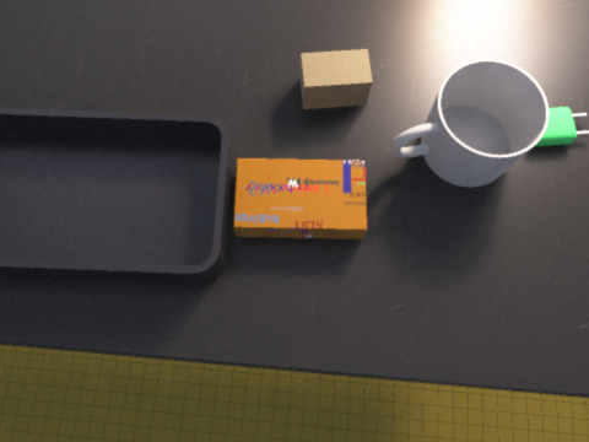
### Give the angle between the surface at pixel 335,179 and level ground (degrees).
0

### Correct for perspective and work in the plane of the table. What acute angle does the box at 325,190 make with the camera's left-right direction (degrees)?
1

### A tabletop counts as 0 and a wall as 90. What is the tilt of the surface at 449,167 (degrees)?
87

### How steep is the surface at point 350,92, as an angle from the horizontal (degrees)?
90

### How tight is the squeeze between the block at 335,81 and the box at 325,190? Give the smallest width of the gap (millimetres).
67

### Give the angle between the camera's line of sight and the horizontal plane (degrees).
72

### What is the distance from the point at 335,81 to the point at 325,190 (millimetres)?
105

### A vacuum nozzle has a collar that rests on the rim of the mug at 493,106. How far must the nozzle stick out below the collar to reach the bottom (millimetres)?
72

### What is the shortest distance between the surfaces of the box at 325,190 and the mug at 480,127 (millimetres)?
24

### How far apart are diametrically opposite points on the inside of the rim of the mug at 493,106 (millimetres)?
90

